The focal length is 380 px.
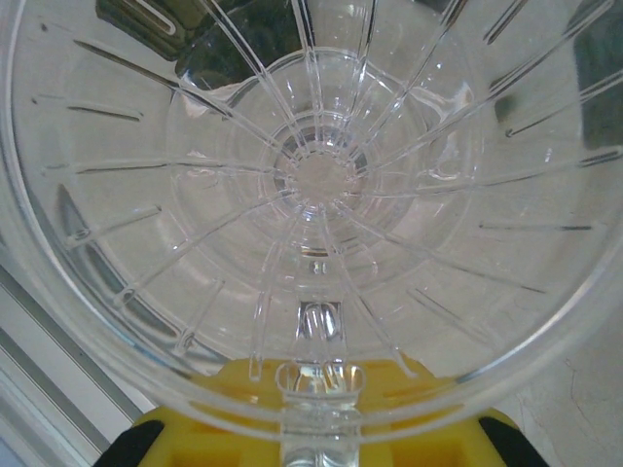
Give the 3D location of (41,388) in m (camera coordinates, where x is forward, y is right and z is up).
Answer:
(0.253, -0.177, -0.103)

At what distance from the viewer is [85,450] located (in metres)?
0.248

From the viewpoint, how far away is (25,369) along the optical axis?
0.833 feet

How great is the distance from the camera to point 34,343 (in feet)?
0.832

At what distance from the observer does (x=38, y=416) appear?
251 mm

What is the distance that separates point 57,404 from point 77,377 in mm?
23

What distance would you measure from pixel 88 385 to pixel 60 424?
3.2 centimetres

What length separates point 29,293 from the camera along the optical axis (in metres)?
0.256

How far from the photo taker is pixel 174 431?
6.1 centimetres

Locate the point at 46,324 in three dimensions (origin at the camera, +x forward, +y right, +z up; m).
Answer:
(0.254, -0.175, -0.060)

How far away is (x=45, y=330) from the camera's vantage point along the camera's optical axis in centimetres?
25.4

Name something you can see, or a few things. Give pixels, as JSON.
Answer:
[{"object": "clear ribbed dripper", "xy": [311, 186]}]

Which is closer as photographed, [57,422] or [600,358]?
[600,358]

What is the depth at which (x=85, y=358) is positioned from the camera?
9.88 inches

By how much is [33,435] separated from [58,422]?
0.017 meters

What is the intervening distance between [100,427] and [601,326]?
321 millimetres
